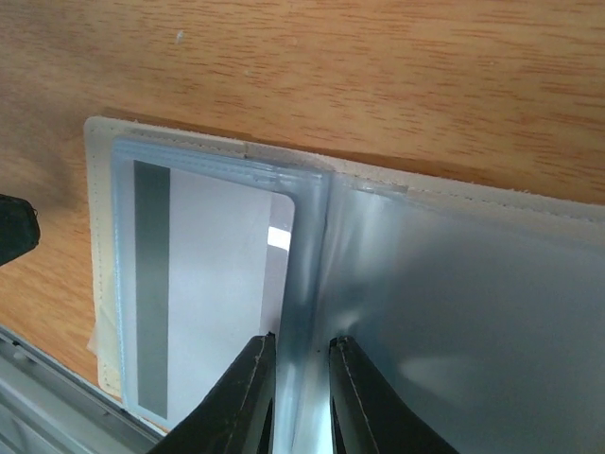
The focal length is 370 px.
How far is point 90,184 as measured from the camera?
0.421 ft

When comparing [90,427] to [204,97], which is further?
[90,427]

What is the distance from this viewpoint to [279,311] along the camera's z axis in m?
0.10

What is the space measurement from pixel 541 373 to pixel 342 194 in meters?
0.06

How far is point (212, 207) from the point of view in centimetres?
9.7

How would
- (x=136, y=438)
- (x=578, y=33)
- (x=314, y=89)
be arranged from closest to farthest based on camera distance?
1. (x=578, y=33)
2. (x=314, y=89)
3. (x=136, y=438)

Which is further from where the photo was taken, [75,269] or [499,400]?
[75,269]

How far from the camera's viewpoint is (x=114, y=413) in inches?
7.42

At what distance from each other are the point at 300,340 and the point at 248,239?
0.097 feet

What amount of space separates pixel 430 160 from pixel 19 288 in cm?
18.4

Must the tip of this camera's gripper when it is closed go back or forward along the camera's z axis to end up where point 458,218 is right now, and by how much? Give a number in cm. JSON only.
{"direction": "back", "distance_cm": 1.9}

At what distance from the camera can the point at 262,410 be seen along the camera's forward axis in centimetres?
8.0

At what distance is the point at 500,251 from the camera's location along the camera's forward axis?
0.246ft

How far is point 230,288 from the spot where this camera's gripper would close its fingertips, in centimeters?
2.6

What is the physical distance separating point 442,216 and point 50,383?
0.22 meters

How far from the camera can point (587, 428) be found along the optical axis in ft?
0.25

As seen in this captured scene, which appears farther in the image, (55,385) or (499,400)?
(55,385)

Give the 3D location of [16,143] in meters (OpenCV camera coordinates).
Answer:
(-0.110, -0.032, 0.143)

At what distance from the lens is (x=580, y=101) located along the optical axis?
0.07 m

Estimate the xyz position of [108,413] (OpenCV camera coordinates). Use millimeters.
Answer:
(-98, 97, 188)

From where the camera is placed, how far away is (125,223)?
0.363ft

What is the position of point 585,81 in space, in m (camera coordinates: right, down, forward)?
(0.051, -0.025, 0.066)

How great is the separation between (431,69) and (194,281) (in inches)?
3.15

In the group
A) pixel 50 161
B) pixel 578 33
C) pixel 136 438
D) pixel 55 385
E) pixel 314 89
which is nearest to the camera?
pixel 578 33

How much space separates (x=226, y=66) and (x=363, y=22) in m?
0.04

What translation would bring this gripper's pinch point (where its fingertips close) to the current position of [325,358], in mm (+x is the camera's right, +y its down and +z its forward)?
(6, 1, 1)

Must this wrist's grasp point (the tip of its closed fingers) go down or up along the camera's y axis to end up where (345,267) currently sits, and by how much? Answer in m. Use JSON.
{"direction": "up", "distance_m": 0.024}
